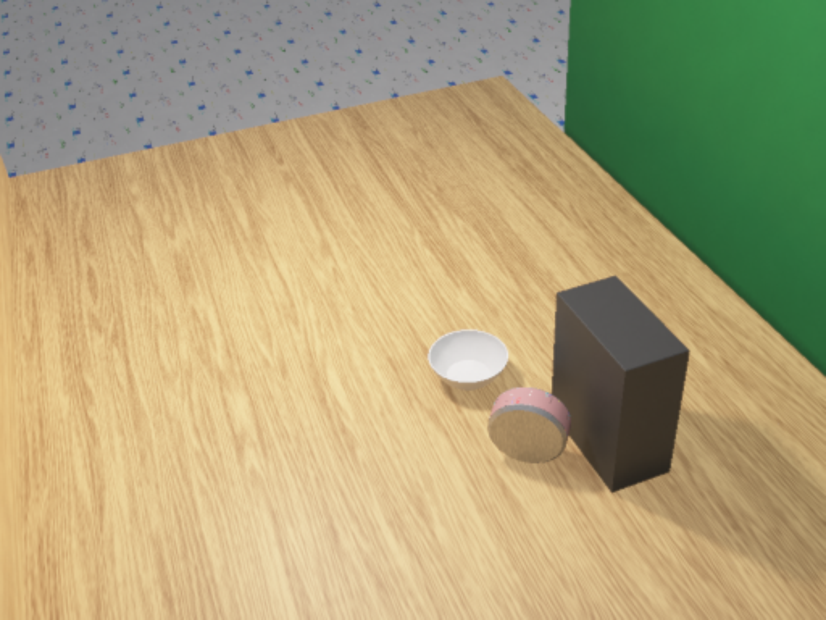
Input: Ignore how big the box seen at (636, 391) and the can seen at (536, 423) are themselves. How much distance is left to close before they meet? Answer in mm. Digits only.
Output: 11
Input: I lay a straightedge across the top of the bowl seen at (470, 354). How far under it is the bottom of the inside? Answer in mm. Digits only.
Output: 30
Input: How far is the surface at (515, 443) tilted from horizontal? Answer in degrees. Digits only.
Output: 90
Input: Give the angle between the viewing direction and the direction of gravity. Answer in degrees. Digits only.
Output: 52
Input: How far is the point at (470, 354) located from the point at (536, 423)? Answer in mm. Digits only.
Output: 193
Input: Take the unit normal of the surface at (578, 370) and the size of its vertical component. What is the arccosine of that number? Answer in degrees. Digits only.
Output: 90
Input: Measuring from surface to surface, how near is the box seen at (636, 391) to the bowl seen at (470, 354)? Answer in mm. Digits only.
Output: 63
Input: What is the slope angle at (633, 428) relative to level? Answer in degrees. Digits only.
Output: 90
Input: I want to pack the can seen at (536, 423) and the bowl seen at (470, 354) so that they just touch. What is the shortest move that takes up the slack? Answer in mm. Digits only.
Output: 55
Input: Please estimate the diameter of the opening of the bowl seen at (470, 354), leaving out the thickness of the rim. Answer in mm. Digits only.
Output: 90
